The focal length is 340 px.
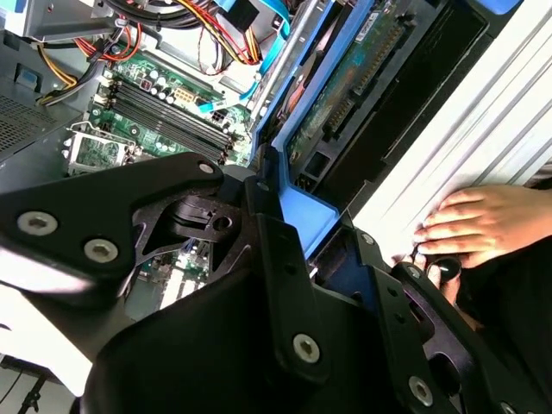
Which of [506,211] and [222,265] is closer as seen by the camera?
[222,265]

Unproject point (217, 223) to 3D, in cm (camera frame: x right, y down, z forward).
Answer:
(-1.8, 0.6, 11.0)

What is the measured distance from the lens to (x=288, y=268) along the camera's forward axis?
84 mm

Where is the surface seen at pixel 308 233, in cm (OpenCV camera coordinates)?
(1.3, 1.1, 13.4)

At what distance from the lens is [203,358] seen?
0.062m

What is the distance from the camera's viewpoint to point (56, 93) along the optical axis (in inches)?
13.46

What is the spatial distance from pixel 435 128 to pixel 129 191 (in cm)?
40.3

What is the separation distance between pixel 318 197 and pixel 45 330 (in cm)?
10.1

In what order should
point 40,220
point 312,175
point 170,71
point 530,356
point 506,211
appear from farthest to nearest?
point 530,356, point 506,211, point 170,71, point 312,175, point 40,220

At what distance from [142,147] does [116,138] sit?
0.094 feet

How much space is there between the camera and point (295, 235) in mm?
96

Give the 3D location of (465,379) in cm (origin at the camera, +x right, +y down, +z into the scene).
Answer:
(5.1, 4.7, 9.0)

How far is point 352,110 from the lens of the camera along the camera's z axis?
0.129 m

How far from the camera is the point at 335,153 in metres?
0.135

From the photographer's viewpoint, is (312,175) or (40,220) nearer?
(40,220)

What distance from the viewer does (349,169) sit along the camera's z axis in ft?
0.445

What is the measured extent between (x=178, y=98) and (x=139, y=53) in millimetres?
58

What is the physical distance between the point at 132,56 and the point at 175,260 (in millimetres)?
264

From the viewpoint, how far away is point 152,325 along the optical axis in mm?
64

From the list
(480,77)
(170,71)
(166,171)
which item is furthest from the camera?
(480,77)

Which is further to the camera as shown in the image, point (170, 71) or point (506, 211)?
point (506, 211)

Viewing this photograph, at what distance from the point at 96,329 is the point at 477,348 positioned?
97 mm

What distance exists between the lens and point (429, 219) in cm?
45.8
